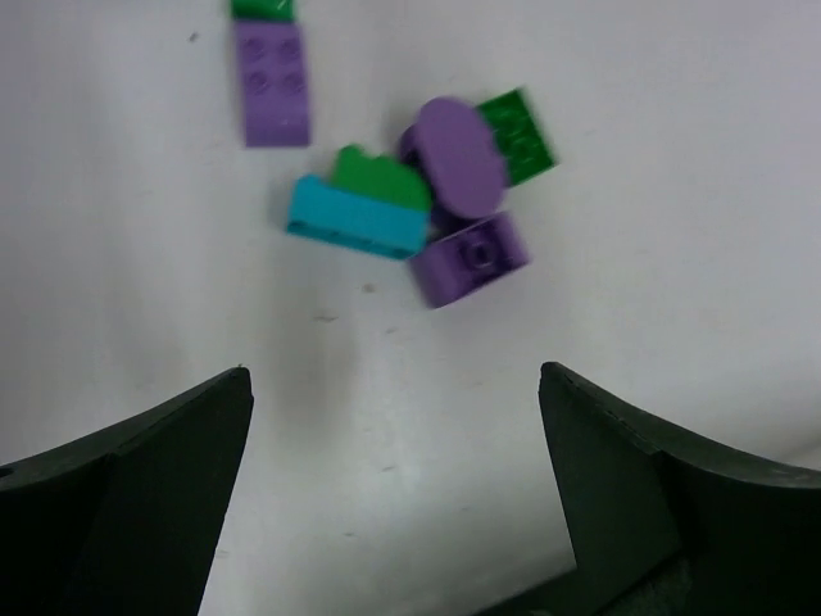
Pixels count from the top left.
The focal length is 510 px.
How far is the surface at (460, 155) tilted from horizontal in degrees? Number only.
0

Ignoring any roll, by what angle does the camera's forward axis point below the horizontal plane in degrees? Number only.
71

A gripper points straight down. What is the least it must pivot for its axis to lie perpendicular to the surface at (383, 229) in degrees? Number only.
3

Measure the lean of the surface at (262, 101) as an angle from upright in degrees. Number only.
87

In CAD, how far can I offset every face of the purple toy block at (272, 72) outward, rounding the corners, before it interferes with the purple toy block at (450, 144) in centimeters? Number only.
5

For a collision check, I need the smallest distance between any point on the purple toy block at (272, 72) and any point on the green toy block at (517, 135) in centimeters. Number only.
9

